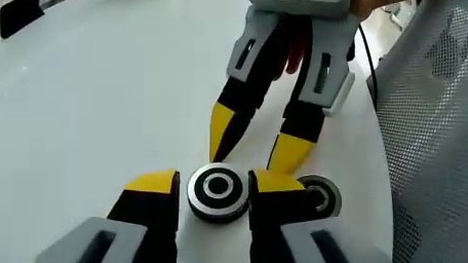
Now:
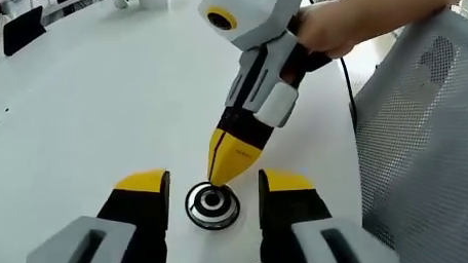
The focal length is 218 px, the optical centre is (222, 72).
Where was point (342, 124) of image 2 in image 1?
[362, 103]
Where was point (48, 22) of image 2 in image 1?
[48, 6]
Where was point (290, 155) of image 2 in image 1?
hidden
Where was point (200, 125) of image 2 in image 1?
[204, 101]
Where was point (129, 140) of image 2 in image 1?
[123, 117]
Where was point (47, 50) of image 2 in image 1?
[45, 32]
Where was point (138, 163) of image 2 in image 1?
[131, 143]
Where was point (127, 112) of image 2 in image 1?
[123, 87]
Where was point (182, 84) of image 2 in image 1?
[184, 59]
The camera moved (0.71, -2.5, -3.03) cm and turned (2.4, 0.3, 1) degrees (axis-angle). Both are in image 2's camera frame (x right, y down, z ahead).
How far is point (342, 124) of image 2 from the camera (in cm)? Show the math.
In image 1: (362, 103)
Lens distortion: too large to triangulate
Estimated depth ≈ 24.9 cm
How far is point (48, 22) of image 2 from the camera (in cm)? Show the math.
In image 1: (48, 6)
Lens distortion: too large to triangulate
Estimated depth ≈ 190.8 cm
